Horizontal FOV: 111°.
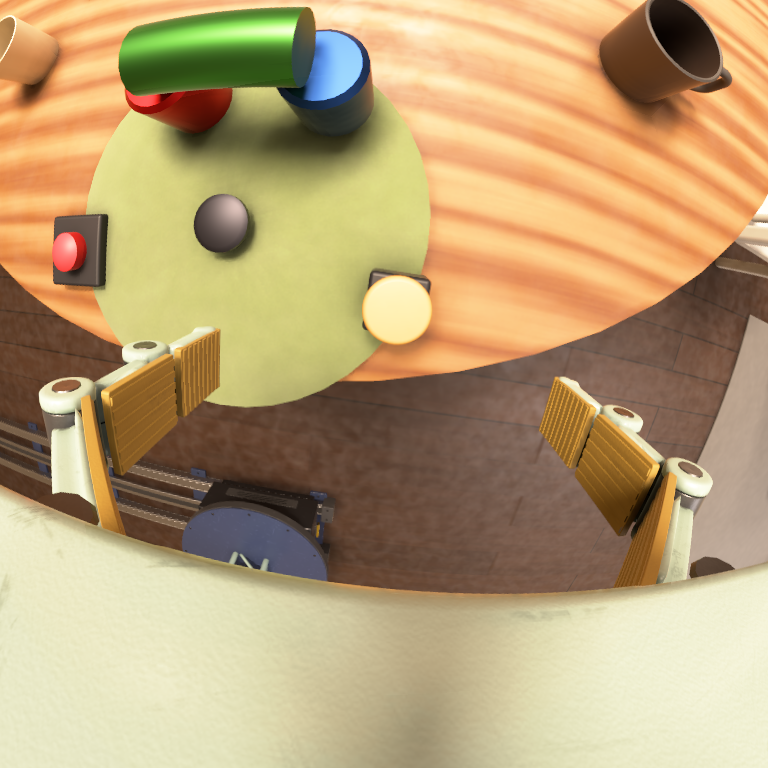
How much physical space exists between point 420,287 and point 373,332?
0.048 metres

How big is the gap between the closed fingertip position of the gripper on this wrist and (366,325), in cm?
10.0

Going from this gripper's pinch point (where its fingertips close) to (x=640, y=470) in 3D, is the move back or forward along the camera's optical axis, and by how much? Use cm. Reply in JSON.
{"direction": "back", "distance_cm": 8.2}

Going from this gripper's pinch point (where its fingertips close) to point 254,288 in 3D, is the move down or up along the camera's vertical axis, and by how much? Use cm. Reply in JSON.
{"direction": "up", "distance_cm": 8.5}

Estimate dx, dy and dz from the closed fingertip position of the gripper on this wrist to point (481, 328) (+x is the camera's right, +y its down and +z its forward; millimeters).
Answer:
(90, -50, 159)

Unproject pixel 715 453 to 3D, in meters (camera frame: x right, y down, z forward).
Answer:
(1.420, 0.298, 1.260)

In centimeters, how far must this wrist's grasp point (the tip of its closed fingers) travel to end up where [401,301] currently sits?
10.1

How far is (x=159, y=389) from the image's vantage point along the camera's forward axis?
0.137 m

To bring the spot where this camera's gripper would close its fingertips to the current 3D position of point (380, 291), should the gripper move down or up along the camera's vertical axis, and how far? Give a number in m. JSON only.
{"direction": "up", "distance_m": 0.065}

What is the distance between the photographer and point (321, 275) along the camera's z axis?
1.098ft

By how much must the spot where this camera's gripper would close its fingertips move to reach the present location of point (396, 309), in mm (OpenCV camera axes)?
(8, -52, 84)

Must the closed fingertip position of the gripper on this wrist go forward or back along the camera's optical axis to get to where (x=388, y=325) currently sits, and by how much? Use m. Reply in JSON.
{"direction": "forward", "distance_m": 0.088}

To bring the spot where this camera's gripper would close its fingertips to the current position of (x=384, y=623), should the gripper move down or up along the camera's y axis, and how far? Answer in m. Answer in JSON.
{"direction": "down", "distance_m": 0.020}

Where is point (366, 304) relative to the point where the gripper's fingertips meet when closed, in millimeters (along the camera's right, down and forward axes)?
(-14, -56, 83)

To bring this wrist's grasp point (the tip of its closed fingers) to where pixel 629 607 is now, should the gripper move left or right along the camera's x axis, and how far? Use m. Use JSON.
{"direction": "right", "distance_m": 0.023}

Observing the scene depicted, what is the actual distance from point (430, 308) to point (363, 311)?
1.93 inches

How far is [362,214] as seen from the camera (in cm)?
31.6

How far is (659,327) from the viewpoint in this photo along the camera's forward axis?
3.589 ft

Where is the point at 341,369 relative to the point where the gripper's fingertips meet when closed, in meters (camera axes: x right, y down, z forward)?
(-0.041, -0.012, 0.167)

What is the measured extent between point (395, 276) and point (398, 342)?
49mm
